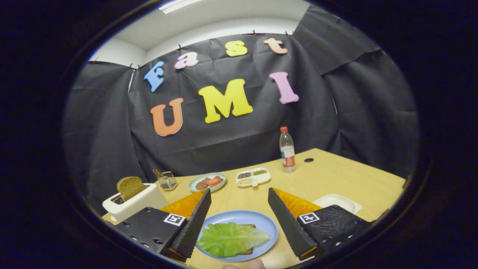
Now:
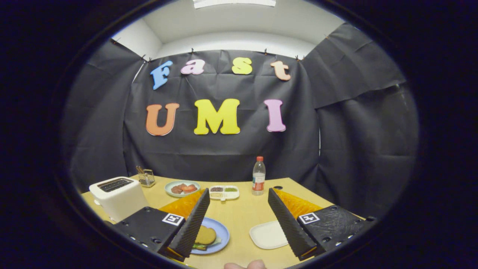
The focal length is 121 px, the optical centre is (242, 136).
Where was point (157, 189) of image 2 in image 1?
[180, 190]
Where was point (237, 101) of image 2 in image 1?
[242, 80]
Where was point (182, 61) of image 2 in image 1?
[173, 58]
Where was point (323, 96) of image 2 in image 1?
[324, 62]
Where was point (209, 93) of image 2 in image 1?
[211, 80]
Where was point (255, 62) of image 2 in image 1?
[248, 43]
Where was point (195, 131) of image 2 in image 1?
[207, 120]
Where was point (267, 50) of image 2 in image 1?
[255, 31]
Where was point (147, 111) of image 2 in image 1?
[152, 114]
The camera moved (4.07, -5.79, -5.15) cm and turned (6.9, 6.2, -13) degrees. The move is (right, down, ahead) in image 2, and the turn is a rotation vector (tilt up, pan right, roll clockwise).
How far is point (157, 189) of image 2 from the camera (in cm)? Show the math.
Same point in image 1: (180, 190)
Lens distortion: too large to triangulate
Depth ≈ 49.0 cm
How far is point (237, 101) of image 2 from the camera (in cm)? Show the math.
Same point in image 1: (242, 80)
Lens distortion: too large to triangulate
Depth ≈ 94.1 cm
